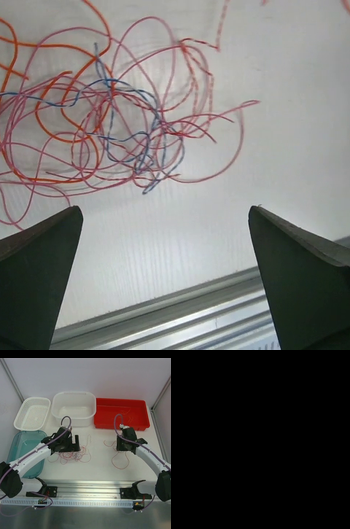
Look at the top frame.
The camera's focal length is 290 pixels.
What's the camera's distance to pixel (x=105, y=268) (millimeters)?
278
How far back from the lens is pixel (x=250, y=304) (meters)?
0.370
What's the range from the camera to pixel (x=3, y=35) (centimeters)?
19.1
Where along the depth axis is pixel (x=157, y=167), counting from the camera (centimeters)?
26.3
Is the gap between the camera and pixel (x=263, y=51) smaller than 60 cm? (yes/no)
yes
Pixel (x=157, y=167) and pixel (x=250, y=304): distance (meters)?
0.234
